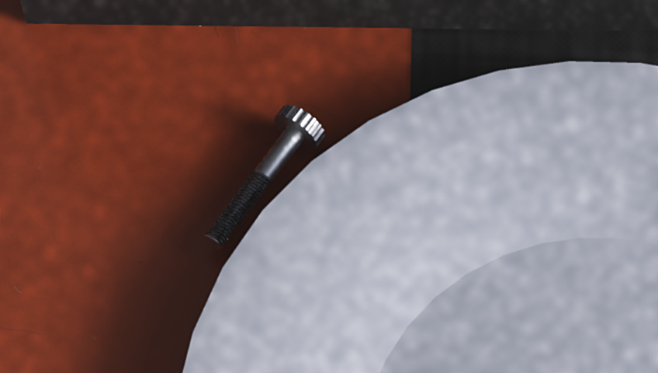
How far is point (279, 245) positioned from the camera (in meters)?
0.57

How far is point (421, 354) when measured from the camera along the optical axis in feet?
1.85

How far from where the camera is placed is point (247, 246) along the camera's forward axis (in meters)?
0.56

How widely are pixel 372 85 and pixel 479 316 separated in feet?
0.25

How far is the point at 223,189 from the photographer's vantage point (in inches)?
23.25

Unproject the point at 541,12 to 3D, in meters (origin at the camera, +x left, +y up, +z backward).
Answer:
(-0.060, 0.049, -0.602)

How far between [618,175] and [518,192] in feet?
0.09

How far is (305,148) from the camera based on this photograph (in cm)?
59.4

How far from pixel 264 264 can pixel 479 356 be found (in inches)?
2.41

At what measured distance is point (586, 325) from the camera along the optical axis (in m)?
0.57

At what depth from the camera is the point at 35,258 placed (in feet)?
1.91

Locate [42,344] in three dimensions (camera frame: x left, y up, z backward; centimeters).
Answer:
(7.6, -4.2, -57.1)

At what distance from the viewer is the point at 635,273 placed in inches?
22.57

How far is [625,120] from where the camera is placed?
0.58 meters

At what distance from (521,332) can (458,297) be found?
1.9cm

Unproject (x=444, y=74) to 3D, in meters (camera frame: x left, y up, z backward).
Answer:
(-0.032, 0.032, -0.605)

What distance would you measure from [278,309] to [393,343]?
3.2 centimetres

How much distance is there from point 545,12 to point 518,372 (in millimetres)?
106
